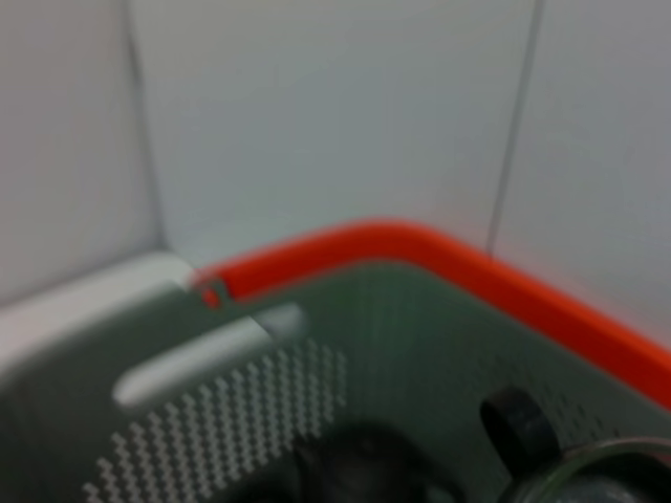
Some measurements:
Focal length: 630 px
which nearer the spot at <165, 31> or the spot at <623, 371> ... the spot at <623, 371>
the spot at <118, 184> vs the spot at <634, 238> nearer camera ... the spot at <634, 238>
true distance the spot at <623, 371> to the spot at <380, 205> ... 18.7 centimetres
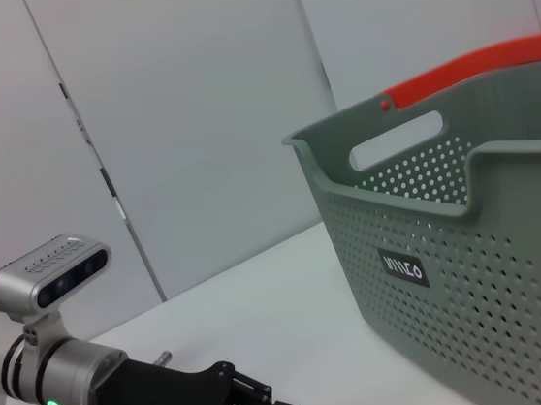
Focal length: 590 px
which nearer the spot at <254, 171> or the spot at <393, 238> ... the spot at <393, 238>
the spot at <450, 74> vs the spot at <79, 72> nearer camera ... the spot at <450, 74>
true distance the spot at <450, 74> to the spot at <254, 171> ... 38.1 centimetres
